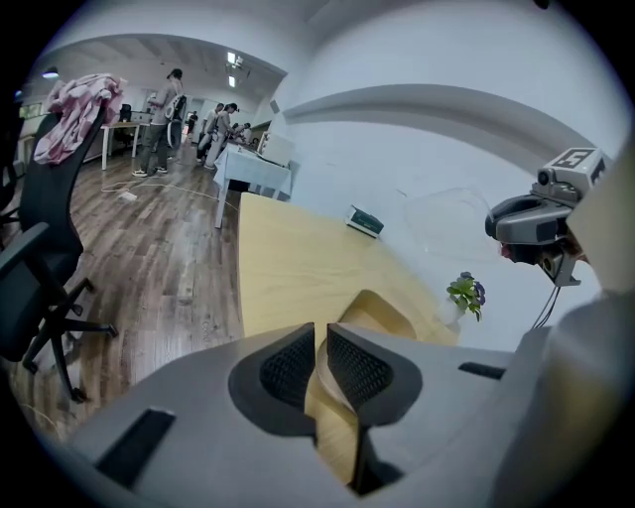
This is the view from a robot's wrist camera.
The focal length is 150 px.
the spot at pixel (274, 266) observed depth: 0.234 m
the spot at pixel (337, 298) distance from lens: 0.241 m
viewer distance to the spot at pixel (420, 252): 0.553 m
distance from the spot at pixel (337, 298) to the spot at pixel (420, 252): 0.502 m
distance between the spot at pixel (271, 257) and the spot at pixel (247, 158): 1.256 m
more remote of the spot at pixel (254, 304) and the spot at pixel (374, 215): The spot at pixel (374, 215)
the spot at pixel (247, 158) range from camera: 1.069 m
